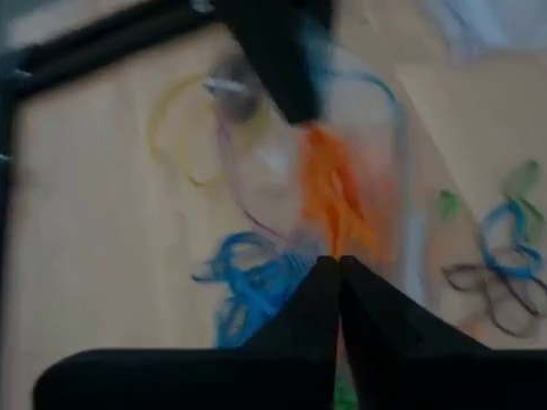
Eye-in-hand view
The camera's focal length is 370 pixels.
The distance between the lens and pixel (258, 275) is 33cm.
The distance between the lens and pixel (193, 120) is 44cm.
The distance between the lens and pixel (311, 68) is 12cm.
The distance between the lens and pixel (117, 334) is 36cm.
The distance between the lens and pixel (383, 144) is 35cm.
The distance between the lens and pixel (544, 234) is 28cm.
